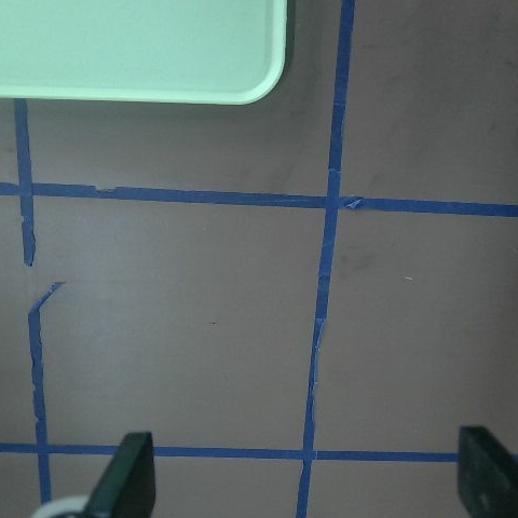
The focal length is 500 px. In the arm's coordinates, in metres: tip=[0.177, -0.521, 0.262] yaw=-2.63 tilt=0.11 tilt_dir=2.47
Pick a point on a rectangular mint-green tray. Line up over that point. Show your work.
Rectangular mint-green tray: at (168, 51)
Spot straight below the gripper: (269, 266)
Offset right in the image ≈ -0.070 m
Offset up in the image ≈ 0.167 m
Image right, in the arm's axes = (cos(yaw), sin(yaw)) = (cos(-2.63), sin(-2.63)) = (-0.872, -0.490)
Image up, in the arm's axes = (-sin(yaw), cos(yaw)) = (0.490, -0.872)
Move = offset right × image right + offset up × image up = -0.070 × (-0.872, -0.490) + 0.167 × (0.490, -0.872) = (0.143, -0.111) m
Target = tip + move = (0.177, -0.521) + (0.143, -0.111) = (0.320, -0.632) m
Distance to move = √(0.143² + (-0.111)²) = 0.181 m
Lined up already (within 0.02 m)? 0.181 ≥ 0.02, so no
